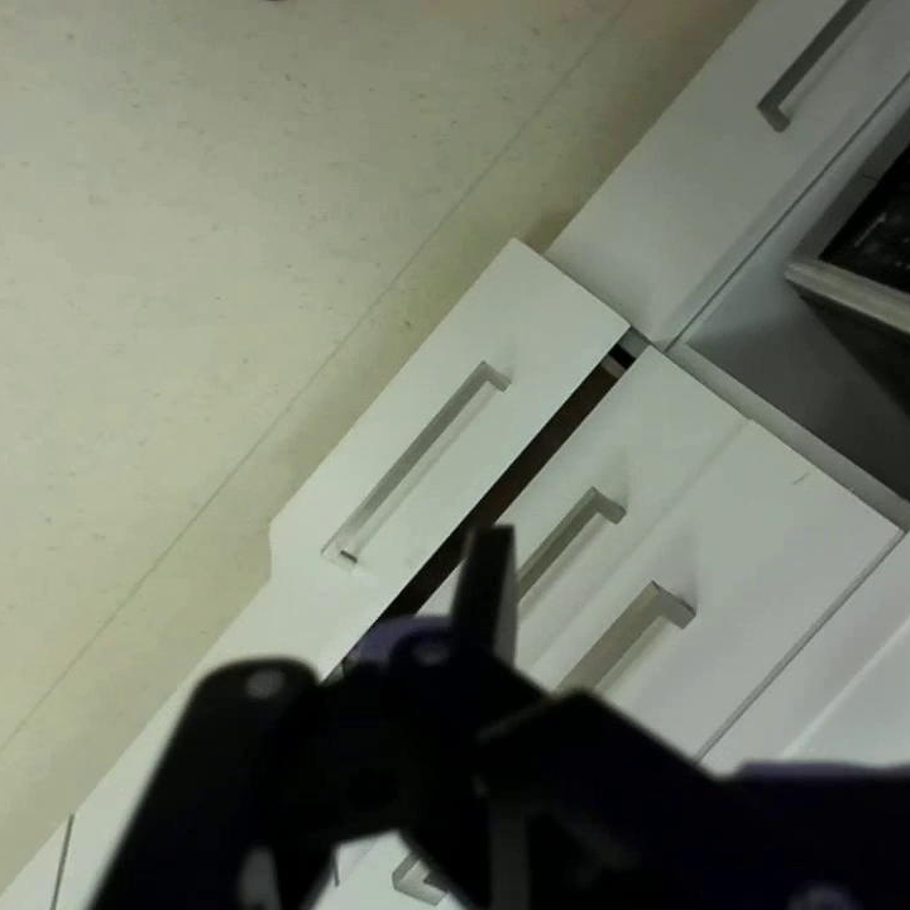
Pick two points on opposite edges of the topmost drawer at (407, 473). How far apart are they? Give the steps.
Physical size: about 43.1 cm
Edge pixels: (306, 591), (572, 281)
Size in the image = sqrt((572 - 306)^2 + (591 - 281)^2) = 408 px
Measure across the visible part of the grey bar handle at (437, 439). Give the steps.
Physical size: about 25.4 cm
Edge pixels: (335, 560), (496, 370)
Size in the image = sqrt((496 - 335)^2 + (560 - 370)^2) = 249 px
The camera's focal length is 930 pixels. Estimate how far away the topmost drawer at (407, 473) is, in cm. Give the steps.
Distance from the camera = focal length * physical size / size in the image = 930 * 43.1 / 408 = 98.2 cm
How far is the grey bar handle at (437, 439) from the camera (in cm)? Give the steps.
Distance from the camera = focal length * physical size / size in the image = 930 * 25.4 / 249 = 94.9 cm
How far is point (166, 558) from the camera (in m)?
1.329
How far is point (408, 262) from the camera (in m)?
1.274
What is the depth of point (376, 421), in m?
1.132
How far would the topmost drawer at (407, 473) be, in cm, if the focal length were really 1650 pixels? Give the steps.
Distance from the camera = focal length * physical size / size in the image = 1650 * 43.1 / 408 = 174.3 cm
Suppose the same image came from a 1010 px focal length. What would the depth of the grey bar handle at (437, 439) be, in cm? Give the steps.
Distance from the camera = focal length * physical size / size in the image = 1010 * 25.4 / 249 = 103.0 cm
